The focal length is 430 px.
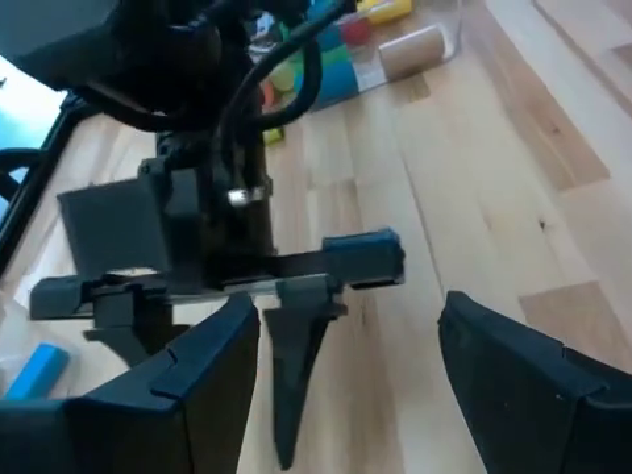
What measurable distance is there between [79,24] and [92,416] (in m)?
0.14

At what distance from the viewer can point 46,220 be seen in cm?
50.5

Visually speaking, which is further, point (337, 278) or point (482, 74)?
point (482, 74)

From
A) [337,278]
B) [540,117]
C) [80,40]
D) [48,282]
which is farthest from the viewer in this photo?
[540,117]

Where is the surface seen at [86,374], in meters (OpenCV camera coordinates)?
(-0.189, 0.113, 0.343)

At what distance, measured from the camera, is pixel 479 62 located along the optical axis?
1.381 ft

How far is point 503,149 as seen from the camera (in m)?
0.34

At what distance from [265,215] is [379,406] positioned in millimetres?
136

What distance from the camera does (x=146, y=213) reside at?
14.4 centimetres

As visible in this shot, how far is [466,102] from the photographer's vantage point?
39.2cm

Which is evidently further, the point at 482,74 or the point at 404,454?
the point at 482,74

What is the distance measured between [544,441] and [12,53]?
177 millimetres

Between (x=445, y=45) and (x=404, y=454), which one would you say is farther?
(x=445, y=45)

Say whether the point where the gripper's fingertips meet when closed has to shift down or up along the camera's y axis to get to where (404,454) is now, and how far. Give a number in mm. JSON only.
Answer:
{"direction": "down", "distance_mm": 101}

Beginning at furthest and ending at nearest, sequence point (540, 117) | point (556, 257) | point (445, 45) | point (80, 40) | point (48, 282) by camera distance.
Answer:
1. point (445, 45)
2. point (540, 117)
3. point (556, 257)
4. point (48, 282)
5. point (80, 40)

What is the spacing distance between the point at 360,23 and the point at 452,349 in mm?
488

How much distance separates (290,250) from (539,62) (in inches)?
11.25

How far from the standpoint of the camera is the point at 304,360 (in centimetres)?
19.0

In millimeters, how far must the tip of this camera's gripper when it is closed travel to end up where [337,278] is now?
69

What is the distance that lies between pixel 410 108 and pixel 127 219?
1.086 feet

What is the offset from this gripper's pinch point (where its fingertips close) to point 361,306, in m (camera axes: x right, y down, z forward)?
(0.024, 0.028, 0.190)

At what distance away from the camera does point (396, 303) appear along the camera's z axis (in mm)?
293

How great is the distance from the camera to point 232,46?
0.707 ft

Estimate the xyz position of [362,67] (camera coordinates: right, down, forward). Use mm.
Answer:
(52, -189, 478)

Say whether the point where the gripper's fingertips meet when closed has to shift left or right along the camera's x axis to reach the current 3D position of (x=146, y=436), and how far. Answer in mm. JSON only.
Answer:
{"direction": "left", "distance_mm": 27}

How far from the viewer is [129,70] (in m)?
0.16

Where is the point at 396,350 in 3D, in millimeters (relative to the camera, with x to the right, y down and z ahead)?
(52, 73, 272)
